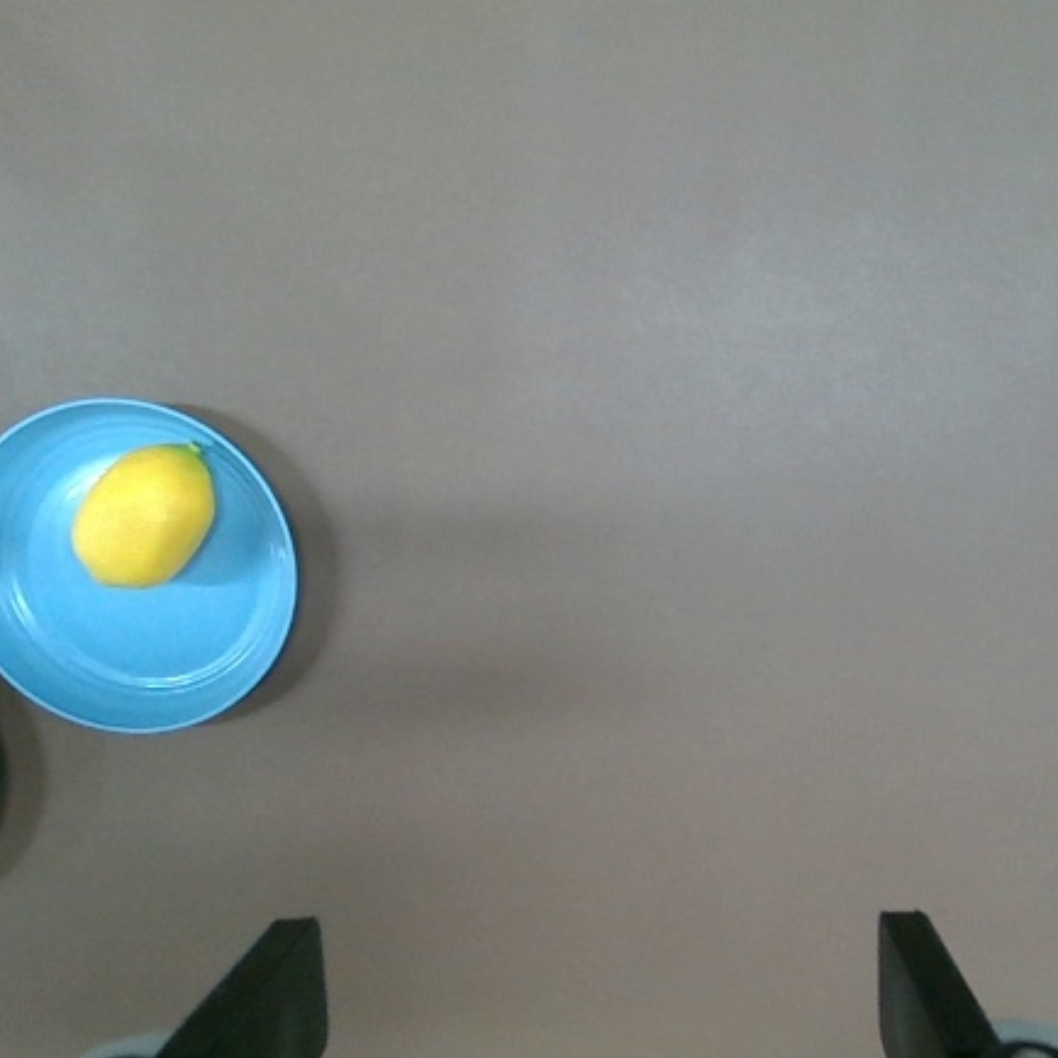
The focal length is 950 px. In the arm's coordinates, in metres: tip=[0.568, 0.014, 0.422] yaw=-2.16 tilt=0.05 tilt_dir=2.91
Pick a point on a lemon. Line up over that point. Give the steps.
Lemon: pixel (142, 520)
Going straight down, the gripper lands at: (630, 566)
Gap right in the picture ≈ -0.263 m
Gap up in the picture ≈ 0.039 m
Picture right, in the arm's axes = (cos(yaw), sin(yaw)) = (cos(-2.16), sin(-2.16)) = (-0.556, -0.831)
Picture up, in the arm's axes = (-sin(yaw), cos(yaw)) = (0.831, -0.556)
Move = gap right × picture right + gap up × picture up = -0.263 × (-0.556, -0.831) + 0.039 × (0.831, -0.556) = (0.179, 0.197) m
Target = tip + move = (0.568, 0.014) + (0.179, 0.197) = (0.747, 0.211) m
Length of the move = √(0.179² + 0.197²) = 0.266 m
Lined up to begin with (within 0.02 m)? 0.266 ≥ 0.02, so no
